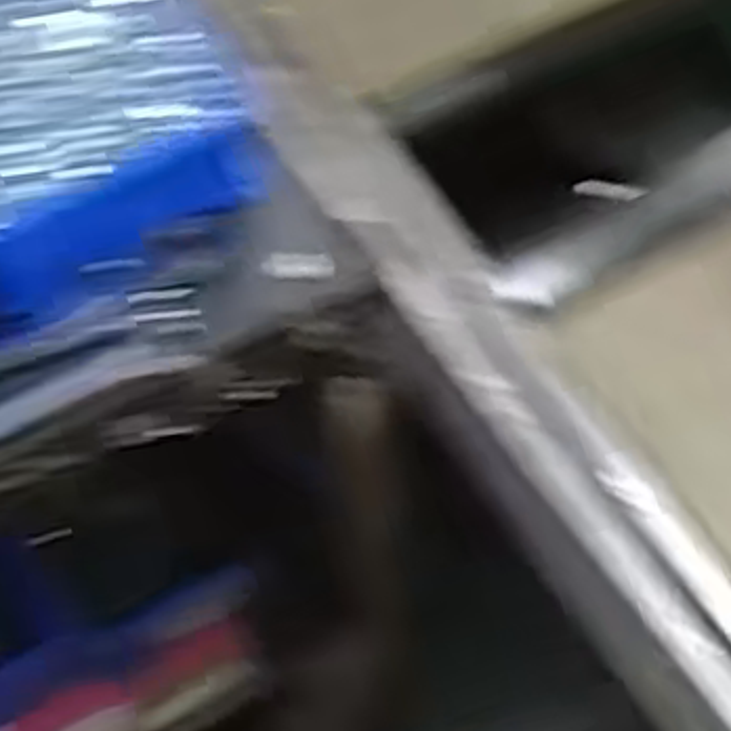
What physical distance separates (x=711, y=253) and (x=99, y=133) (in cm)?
29.1

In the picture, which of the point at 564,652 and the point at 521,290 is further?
the point at 564,652

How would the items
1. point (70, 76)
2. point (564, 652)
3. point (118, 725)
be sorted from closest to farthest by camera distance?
point (70, 76), point (118, 725), point (564, 652)

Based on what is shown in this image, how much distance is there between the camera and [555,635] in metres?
1.103

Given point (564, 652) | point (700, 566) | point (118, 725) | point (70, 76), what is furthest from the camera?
point (564, 652)

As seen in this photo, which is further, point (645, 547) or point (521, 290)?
point (521, 290)

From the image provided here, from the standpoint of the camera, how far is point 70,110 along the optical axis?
2.066 ft

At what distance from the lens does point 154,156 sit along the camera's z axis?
62.0 centimetres

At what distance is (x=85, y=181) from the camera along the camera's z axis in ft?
2.009

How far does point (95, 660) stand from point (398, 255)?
17.75 inches

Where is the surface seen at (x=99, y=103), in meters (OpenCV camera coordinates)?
(-0.122, -0.121, 0.630)

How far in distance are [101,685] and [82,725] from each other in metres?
0.030

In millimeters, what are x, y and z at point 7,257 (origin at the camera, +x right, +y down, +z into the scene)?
(-161, -49, 617)

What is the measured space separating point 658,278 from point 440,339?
0.362 ft

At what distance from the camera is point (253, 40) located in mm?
739

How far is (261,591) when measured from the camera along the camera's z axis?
1019 mm

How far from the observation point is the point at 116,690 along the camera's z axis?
975 mm

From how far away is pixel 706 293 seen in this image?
643mm

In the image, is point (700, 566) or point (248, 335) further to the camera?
point (248, 335)

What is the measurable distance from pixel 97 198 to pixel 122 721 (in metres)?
0.469

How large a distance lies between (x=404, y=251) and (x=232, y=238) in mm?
84

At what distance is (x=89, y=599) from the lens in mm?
1031

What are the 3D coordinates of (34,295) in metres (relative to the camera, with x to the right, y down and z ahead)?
(-0.153, -0.033, 0.635)
